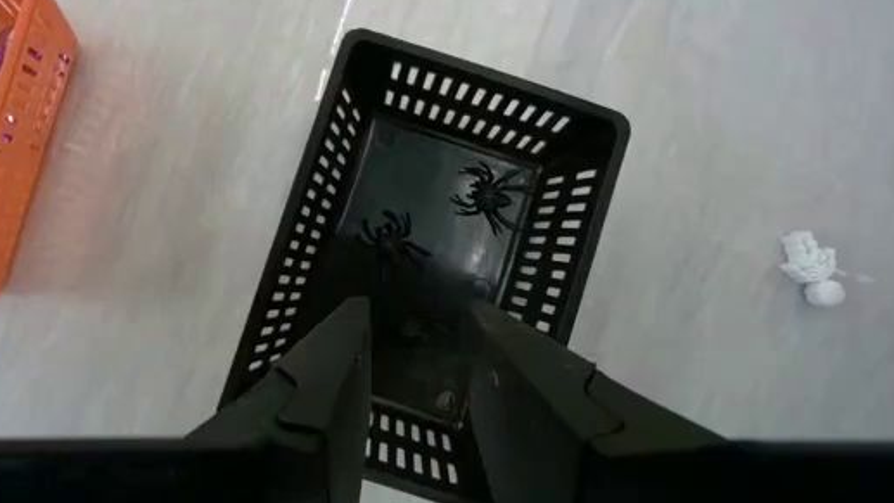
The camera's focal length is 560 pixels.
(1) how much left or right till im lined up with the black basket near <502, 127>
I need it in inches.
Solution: It's 1.9 inches to the right.
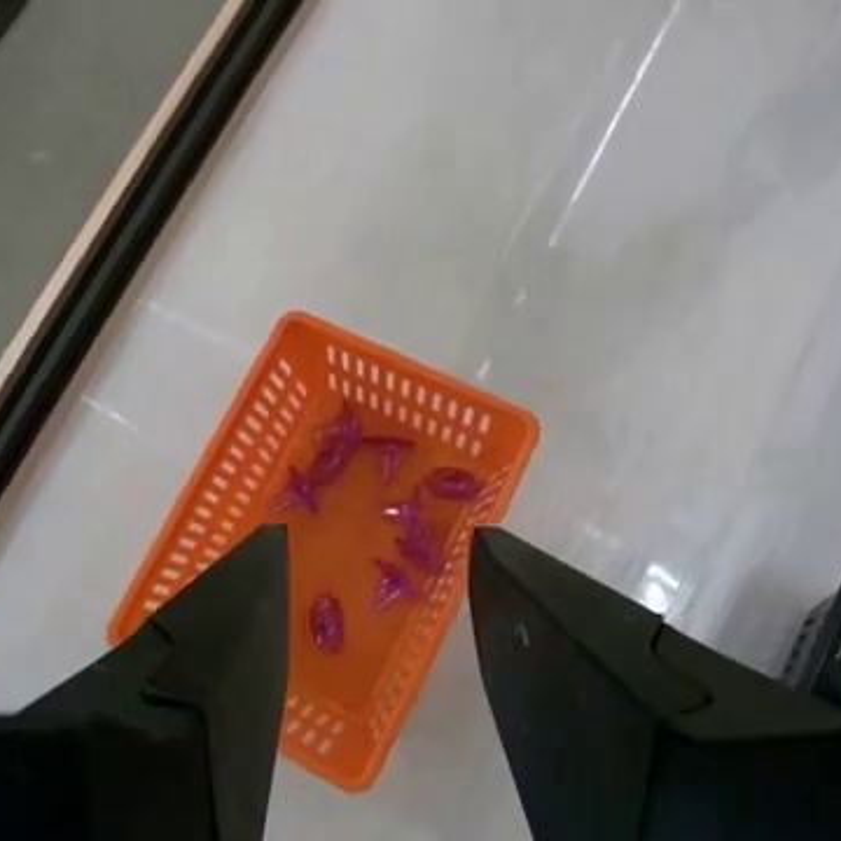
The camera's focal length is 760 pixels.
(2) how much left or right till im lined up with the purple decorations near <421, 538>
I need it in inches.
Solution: It's 1.4 inches to the right.
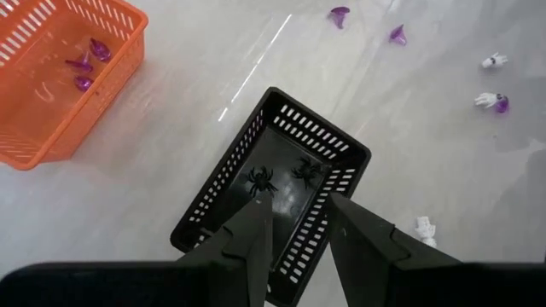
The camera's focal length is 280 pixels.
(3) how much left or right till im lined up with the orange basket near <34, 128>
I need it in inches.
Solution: It's 9.0 inches to the left.
